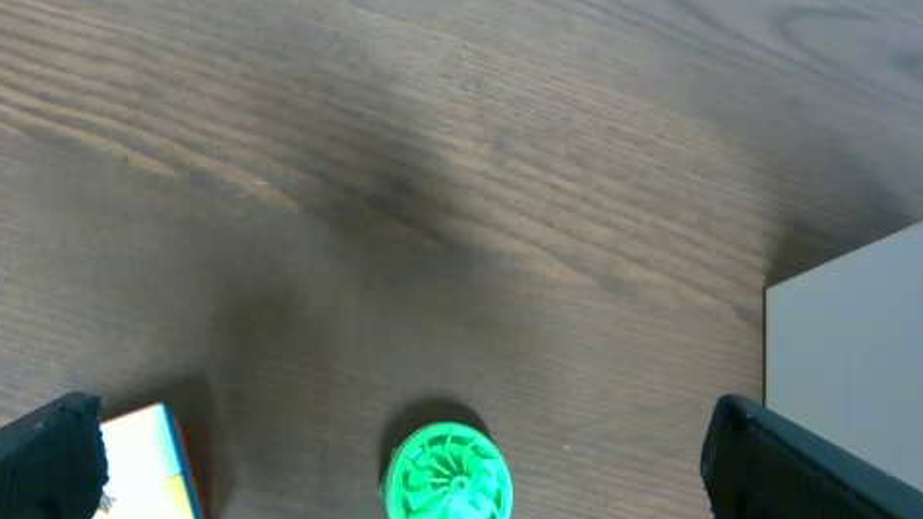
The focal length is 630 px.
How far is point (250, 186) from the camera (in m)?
0.316
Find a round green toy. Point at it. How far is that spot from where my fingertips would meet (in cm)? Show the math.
Where the fingertips would meet: at (390, 428), depth ~ 9.5 cm
Round green toy: at (449, 477), depth ~ 25.1 cm
Ahead = object depth - fingertip depth = 25.1 - 9.5 = 15.6 cm
Right of the fingertips ~ 2.2 cm
Down from the fingertips ~ 7.5 cm
Distance = sqrt(ahead**2 + right**2 + down**2) = sqrt(15.6**2 + 2.2**2 + 7.5**2) = 17.4 cm
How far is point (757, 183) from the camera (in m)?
0.388
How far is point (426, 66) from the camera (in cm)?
37.3
